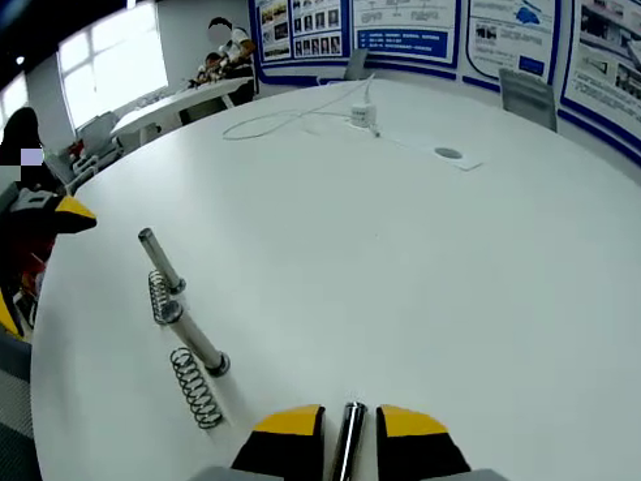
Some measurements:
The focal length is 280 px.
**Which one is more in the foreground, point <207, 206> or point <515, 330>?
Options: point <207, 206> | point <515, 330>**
point <515, 330>

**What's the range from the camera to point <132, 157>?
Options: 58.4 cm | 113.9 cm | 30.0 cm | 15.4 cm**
58.4 cm

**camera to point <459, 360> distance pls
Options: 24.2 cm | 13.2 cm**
13.2 cm

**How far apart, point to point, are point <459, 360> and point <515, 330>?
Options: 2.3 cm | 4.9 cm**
4.9 cm

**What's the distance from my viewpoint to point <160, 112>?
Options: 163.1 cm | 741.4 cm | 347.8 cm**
163.1 cm

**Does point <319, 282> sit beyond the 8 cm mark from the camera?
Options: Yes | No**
Yes

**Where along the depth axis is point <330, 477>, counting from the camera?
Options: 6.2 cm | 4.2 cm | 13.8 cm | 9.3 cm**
9.3 cm

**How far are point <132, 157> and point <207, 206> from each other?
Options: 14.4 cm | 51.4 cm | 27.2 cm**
51.4 cm

